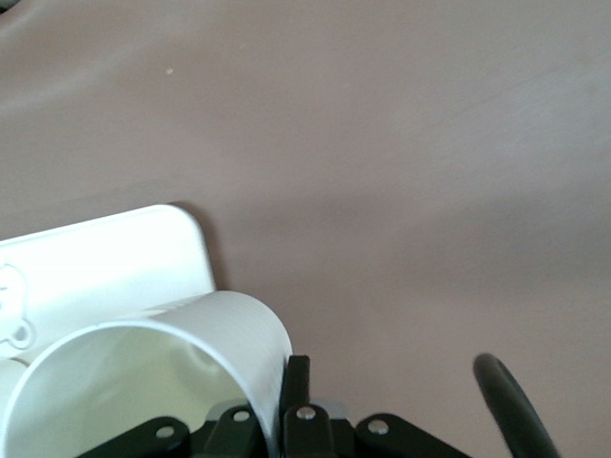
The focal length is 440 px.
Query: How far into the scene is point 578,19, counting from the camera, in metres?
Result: 0.296 metres
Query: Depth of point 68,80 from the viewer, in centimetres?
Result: 37.6 centimetres
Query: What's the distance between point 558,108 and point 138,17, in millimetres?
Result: 336 millimetres
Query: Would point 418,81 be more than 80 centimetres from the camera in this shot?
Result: Nope
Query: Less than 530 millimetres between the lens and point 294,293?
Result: Yep
